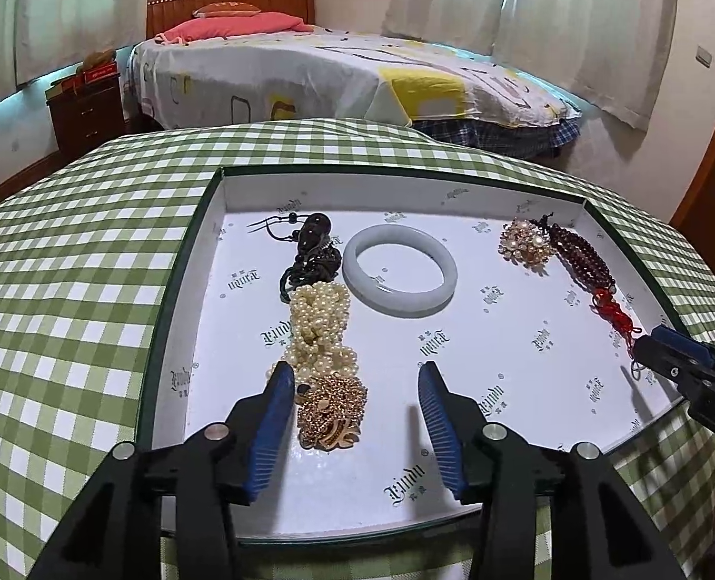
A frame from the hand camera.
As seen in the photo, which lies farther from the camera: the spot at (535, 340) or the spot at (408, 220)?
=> Between the spot at (535, 340) and the spot at (408, 220), the object deeper in the scene is the spot at (408, 220).
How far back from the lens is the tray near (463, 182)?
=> The distance between the lens and the tray near (463, 182) is 23.4cm.
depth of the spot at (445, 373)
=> The camera sees the spot at (445, 373) at a depth of 15.1cm.
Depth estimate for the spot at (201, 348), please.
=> The distance from the camera to the spot at (201, 348) is 14.2cm.
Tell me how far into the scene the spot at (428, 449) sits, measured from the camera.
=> The spot at (428, 449) sits 12.3cm from the camera.
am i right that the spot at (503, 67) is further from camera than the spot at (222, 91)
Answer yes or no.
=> yes
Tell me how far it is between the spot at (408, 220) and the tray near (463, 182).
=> Between the spot at (408, 220) and the tray near (463, 182), the distance is 5.5cm.
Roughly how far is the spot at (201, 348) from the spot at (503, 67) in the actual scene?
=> A straight line from the spot at (201, 348) to the spot at (503, 67) would be 188.4cm long.
